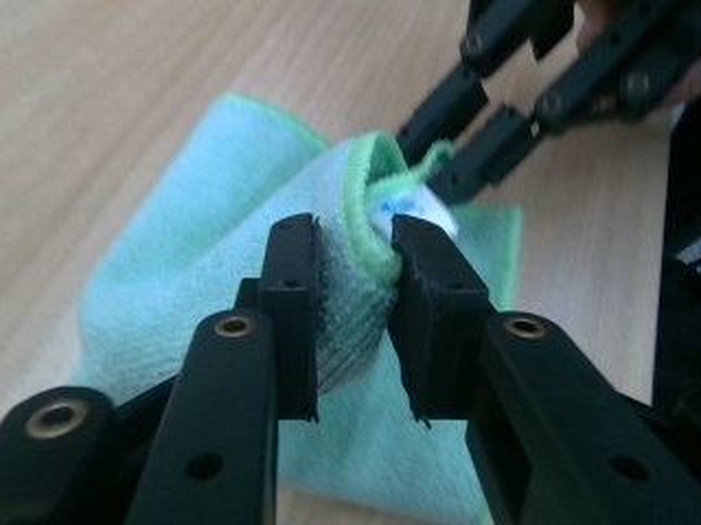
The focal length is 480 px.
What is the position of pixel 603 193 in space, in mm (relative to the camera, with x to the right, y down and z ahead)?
(118, -32, 229)

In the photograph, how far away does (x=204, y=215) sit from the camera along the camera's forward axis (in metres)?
0.15

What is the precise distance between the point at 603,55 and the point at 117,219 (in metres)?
0.17

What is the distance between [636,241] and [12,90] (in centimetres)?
27.6

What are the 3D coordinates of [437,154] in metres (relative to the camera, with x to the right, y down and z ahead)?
(0.030, -0.038, 0.171)

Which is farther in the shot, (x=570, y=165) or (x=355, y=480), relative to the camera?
(x=570, y=165)

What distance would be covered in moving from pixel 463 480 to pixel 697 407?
8.9 centimetres

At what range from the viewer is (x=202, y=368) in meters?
0.07

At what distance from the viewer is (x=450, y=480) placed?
5.55 inches

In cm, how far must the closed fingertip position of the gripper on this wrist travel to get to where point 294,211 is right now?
2.7

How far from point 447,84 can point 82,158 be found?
0.14 m

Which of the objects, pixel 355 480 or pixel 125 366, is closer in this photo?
pixel 125 366

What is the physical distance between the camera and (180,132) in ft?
0.64

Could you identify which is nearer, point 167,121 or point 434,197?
point 434,197

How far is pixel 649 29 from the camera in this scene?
143 millimetres

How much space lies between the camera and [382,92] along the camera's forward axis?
0.756ft

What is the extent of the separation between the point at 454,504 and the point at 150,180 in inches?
6.11

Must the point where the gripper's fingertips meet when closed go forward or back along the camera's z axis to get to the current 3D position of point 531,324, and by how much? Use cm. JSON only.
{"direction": "back", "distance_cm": 3.4}

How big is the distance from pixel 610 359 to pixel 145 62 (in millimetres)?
232

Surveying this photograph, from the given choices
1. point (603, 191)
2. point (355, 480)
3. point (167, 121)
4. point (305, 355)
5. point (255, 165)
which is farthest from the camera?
point (603, 191)

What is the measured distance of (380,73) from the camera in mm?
236

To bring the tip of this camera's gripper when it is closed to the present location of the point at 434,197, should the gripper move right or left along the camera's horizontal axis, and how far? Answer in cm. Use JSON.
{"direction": "right", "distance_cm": 2.3}

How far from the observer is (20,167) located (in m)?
0.17

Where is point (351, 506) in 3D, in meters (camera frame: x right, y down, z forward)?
(0.000, 0.077, 0.149)

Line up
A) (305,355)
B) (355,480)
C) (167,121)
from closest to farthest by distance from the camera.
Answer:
(305,355), (355,480), (167,121)

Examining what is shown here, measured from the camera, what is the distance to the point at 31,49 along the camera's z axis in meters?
0.20

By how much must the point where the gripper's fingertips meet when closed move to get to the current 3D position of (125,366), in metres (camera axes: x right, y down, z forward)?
(-0.060, 0.024, 0.005)
